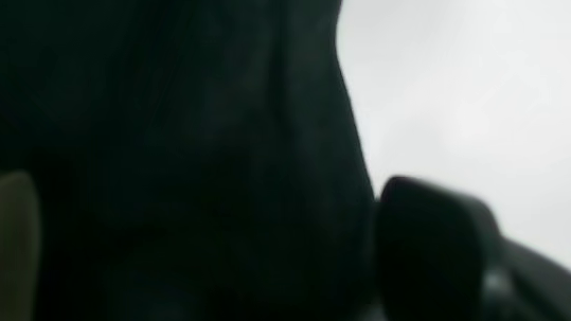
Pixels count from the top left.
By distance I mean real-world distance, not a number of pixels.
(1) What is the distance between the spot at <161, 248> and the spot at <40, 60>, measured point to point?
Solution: Approx. 4.2cm
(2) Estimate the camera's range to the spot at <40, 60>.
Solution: Approx. 10.8cm
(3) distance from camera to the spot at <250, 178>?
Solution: Approx. 11.3cm
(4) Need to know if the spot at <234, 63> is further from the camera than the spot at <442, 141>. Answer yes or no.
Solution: No
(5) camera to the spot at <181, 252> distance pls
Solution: Approx. 11.1cm
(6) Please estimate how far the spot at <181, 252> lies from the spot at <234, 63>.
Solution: Approx. 3.8cm
